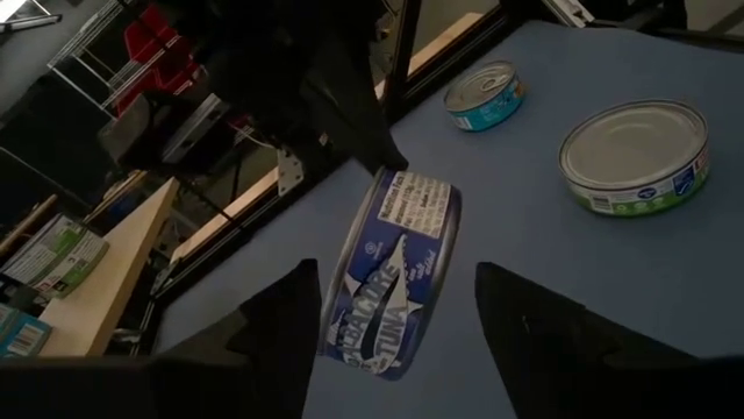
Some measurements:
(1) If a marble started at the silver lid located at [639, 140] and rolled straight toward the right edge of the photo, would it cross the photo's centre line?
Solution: no
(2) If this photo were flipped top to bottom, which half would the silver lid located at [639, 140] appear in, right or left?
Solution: right
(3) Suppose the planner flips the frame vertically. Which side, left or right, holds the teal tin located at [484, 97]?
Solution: right
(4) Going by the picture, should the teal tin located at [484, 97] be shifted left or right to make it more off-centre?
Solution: right
